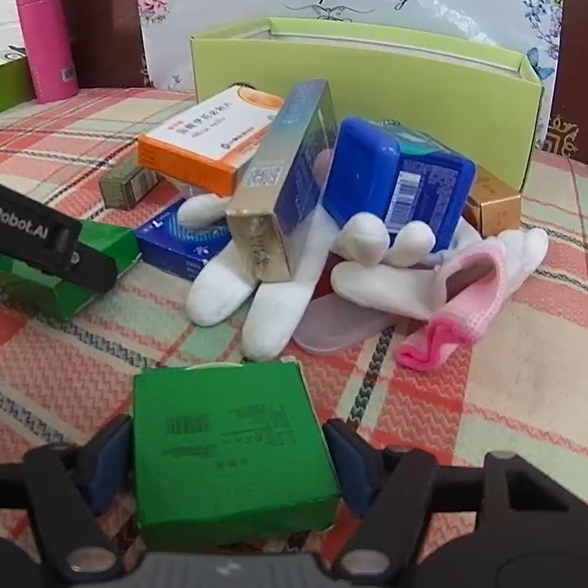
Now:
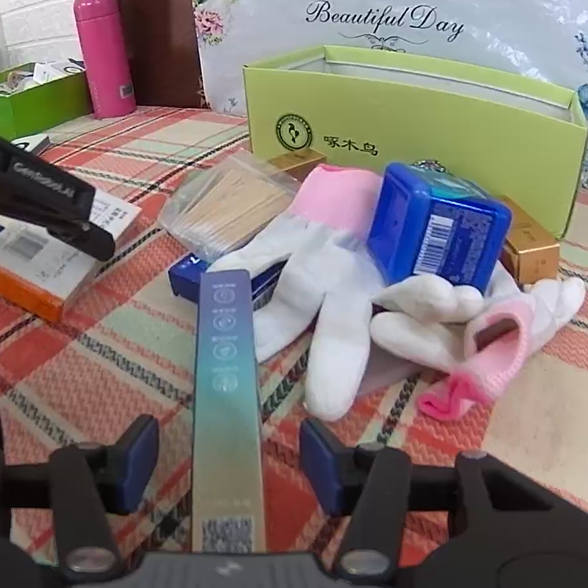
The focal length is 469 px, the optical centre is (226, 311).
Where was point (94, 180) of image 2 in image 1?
[41, 162]
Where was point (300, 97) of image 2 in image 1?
[249, 65]
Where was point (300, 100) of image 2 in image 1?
[249, 68]
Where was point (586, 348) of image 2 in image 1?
[555, 295]
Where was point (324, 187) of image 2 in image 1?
hidden
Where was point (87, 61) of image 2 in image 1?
[28, 46]
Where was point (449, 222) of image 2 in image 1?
[417, 179]
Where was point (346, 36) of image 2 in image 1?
[292, 7]
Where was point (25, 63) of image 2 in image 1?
out of view
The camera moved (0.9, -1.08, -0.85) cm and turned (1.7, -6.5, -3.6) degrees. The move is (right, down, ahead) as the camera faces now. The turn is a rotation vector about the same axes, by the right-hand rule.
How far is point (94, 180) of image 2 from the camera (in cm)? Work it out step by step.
Match in image 1: (41, 162)
Lens distortion: too large to triangulate
Depth by eye: about 41.8 cm
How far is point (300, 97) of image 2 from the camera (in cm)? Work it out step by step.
Match in image 1: (249, 65)
Lens distortion: too large to triangulate
Depth by eye: about 34.3 cm
